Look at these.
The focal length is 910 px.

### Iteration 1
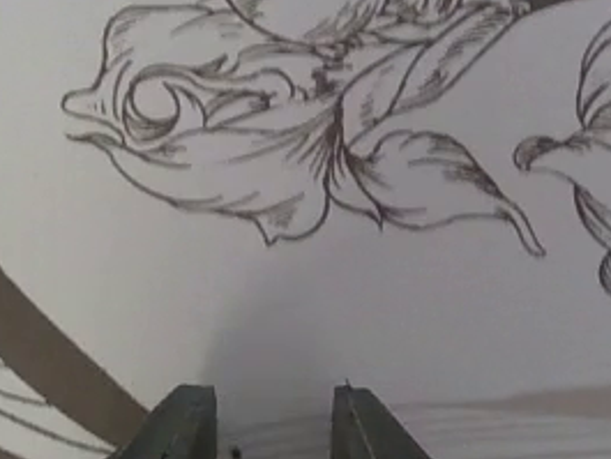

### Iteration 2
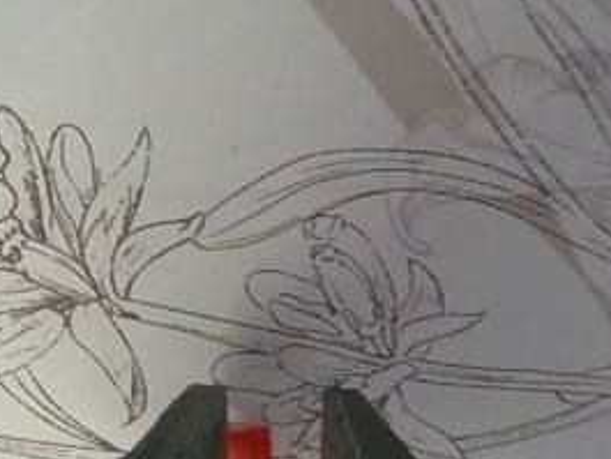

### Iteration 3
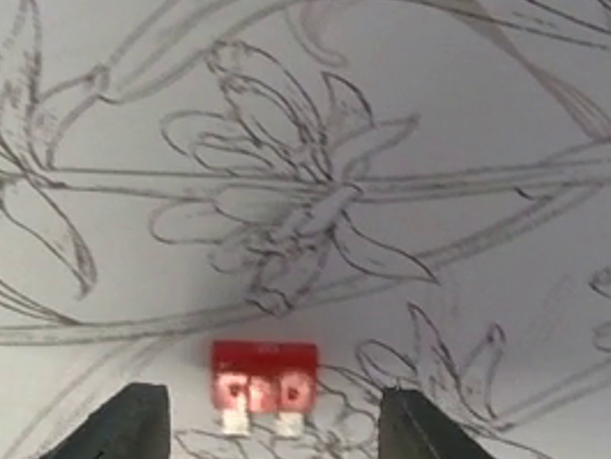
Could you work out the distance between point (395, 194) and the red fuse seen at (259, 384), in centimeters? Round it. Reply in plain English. In the real scene, point (395, 194) and the red fuse seen at (259, 384) are separated by 4 cm, point to point.
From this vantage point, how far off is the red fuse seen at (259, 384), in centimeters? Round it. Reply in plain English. The camera sees the red fuse seen at (259, 384) at a depth of 16 cm.
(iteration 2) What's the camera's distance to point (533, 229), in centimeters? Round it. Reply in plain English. The depth of point (533, 229) is 16 cm.
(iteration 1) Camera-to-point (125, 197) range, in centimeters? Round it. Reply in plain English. In camera coordinates, point (125, 197) has a depth of 15 cm.
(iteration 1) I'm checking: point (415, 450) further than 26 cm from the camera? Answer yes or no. no
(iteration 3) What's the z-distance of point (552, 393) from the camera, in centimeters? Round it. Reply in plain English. The z-distance from the camera to point (552, 393) is 17 cm.
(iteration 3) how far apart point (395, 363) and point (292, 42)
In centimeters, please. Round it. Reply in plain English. Measured in 3D, the distance from point (395, 363) to point (292, 42) is 6 cm.
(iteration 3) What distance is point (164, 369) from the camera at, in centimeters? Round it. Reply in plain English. Relative to the camera, point (164, 369) sits at a depth of 16 cm.
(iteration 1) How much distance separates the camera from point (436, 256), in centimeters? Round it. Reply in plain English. Judging by eye, point (436, 256) is 16 cm from the camera.
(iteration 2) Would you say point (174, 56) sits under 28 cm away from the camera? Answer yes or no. yes
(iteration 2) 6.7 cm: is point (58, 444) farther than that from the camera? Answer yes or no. yes
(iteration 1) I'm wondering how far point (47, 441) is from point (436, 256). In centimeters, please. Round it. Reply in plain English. As the crow flies, point (436, 256) to point (47, 441) is 7 cm.
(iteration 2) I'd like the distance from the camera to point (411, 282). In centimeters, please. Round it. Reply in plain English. Relative to the camera, point (411, 282) sits at a depth of 16 cm.
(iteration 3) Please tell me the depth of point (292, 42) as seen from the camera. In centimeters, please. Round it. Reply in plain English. Point (292, 42) lies at roughly 15 cm from the camera.
